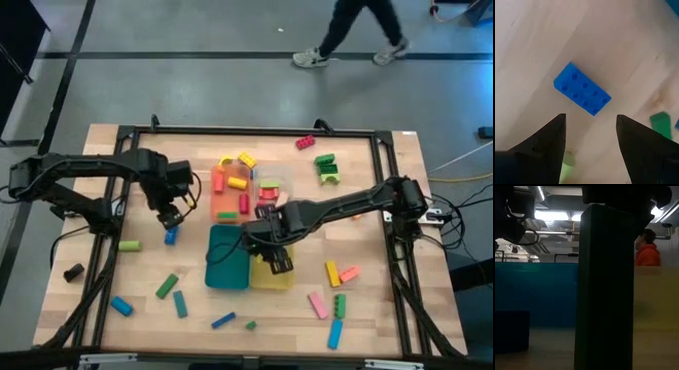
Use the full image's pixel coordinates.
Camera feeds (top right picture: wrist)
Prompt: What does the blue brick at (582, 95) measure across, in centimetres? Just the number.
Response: 3.0

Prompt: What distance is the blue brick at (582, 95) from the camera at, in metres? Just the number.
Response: 0.183

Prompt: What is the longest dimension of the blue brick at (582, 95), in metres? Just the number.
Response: 0.062

